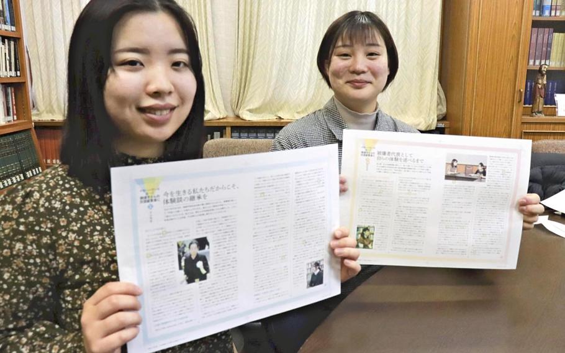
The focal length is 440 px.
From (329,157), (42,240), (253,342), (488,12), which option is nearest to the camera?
(42,240)

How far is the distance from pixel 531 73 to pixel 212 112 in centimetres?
244

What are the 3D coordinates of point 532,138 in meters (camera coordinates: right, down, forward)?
(1.85, -0.28, 3.28)

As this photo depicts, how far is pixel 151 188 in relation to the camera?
0.68 meters

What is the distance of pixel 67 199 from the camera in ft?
2.51

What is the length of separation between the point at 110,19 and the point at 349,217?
2.06 feet

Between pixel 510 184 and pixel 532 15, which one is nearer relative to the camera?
pixel 510 184

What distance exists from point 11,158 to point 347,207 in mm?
2778

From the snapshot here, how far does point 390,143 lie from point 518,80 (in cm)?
267

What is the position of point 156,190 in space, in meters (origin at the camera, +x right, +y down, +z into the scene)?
(-0.19, 0.02, 0.69)

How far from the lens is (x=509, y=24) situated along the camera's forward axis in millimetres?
3092

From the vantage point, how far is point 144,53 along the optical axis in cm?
77

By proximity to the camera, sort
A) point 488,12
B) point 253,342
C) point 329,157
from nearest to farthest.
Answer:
point 329,157
point 253,342
point 488,12

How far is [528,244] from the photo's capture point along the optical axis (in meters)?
1.28

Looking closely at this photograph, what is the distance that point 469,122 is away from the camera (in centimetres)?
324

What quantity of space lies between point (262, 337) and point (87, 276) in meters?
0.60

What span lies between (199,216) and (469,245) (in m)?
0.65

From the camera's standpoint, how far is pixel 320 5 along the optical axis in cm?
334

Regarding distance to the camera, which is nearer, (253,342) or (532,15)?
(253,342)

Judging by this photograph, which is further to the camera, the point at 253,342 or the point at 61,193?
the point at 253,342

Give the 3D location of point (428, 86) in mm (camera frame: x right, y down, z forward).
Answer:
(1132, -697, 3438)

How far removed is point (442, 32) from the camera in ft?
11.7

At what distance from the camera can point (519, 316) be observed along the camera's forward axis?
0.88m
